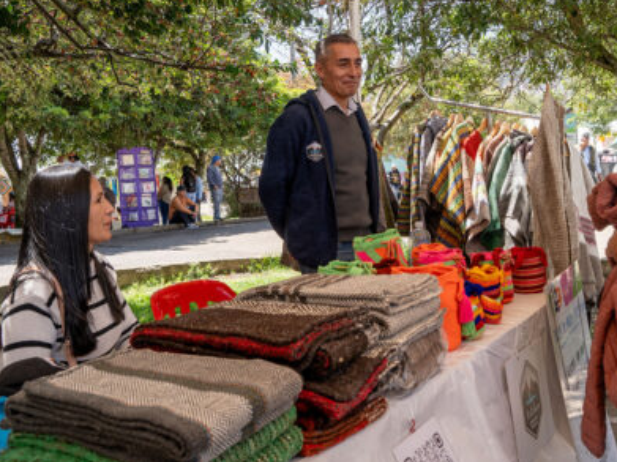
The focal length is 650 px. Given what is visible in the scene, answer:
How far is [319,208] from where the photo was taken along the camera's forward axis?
10.7 ft

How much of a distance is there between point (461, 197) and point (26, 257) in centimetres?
229

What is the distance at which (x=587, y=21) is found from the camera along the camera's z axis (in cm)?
688

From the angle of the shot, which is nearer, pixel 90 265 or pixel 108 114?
pixel 90 265

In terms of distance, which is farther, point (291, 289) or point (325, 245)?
point (325, 245)

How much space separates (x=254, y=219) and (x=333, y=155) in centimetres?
1947

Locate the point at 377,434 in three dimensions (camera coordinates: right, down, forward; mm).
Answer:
(158, 461, 1452)

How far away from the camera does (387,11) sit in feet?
30.5

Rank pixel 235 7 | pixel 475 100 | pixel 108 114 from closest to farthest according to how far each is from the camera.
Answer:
pixel 235 7
pixel 475 100
pixel 108 114

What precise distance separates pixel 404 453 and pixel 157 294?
1.62 metres

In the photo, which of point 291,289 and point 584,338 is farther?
point 584,338

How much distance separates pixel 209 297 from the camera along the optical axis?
2.95 m

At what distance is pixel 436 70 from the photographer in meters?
11.4

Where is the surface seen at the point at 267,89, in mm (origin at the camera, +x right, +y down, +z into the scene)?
(-671, -2371, 10901)

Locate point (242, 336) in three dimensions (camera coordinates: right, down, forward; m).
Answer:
(-0.14, 0.23, 1.40)

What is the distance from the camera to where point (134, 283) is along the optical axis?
404 inches

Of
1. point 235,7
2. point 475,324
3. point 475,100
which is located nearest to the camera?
point 475,324

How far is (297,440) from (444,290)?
85cm

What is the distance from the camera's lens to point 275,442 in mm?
1232

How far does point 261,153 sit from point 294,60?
17499 mm

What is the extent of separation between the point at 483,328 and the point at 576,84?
432 inches

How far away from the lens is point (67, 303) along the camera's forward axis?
203 cm

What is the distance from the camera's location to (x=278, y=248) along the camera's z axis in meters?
12.7
